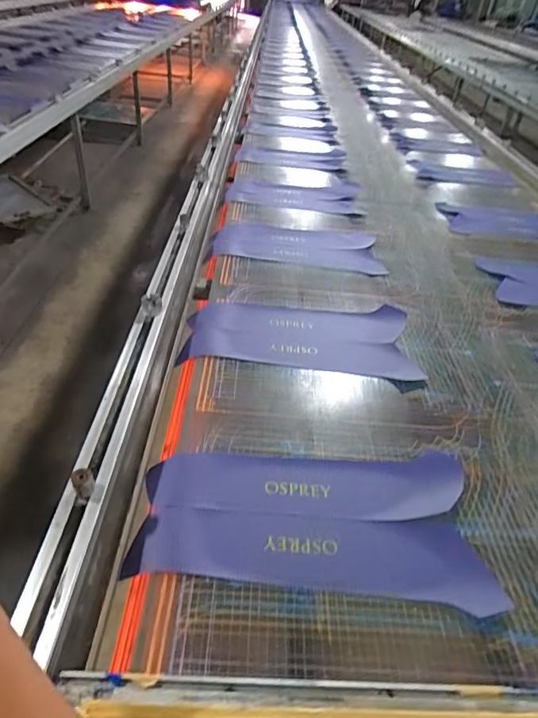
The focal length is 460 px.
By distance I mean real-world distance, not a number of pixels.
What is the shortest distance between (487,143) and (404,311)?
5.841ft

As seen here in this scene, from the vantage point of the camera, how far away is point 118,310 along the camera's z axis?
89.65 inches

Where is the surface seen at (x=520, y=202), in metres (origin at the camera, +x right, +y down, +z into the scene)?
(0.908, -0.565, 1.647)

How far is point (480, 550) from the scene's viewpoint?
59.9 centimetres

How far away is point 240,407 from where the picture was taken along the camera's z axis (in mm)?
752

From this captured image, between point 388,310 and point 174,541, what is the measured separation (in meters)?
0.67

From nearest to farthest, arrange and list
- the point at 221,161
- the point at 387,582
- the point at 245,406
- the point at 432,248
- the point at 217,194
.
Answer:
the point at 387,582 → the point at 245,406 → the point at 432,248 → the point at 217,194 → the point at 221,161

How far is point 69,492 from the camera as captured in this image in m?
0.57

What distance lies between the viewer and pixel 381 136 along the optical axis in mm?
2440

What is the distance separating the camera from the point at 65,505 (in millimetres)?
559

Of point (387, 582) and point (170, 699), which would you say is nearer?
point (170, 699)

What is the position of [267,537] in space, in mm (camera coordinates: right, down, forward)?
(-2, 227, 583)

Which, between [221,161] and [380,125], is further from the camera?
[380,125]

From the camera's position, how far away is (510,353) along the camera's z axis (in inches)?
36.93

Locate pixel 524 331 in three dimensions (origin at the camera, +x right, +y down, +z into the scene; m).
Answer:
(0.563, -0.060, 1.008)

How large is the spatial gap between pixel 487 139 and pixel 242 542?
2493 millimetres

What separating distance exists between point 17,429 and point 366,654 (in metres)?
1.53

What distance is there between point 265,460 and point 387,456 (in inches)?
7.52

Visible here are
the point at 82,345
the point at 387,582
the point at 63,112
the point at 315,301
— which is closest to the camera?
the point at 387,582

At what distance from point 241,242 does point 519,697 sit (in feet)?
3.60

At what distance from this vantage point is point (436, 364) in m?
0.89

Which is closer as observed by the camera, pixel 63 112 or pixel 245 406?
pixel 245 406

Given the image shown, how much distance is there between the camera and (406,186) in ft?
5.53
